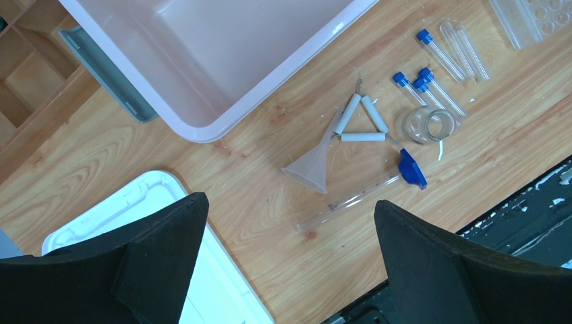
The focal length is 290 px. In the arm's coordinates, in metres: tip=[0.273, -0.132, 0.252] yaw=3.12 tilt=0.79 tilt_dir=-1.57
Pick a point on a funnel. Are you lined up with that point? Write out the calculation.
Funnel: at (306, 169)
Where the gripper would land if it went straight down: (296, 167)
Error right in the picture: about 0.012 m
Error up in the picture: about -0.003 m
Picture right, in the arm's axes = (cos(yaw), sin(yaw)) = (cos(3.12), sin(3.12)) = (-1.000, 0.022)
Picture up, in the arm's axes = (-sin(yaw), cos(yaw)) = (-0.022, -1.000)
Move = error right * picture right + error up * picture up = 0.012 * (-1.000, 0.022) + (-0.003) * (-0.022, -1.000) = (-0.012, 0.003) m
Target = tip + move = (0.273, -0.132) + (-0.012, 0.003) = (0.261, -0.129) m
Length of the move = sqrt((-0.012)^2 + 0.003^2) = 0.012 m
Lined up (within 0.02 m)? 0.012 < 0.02, so yes
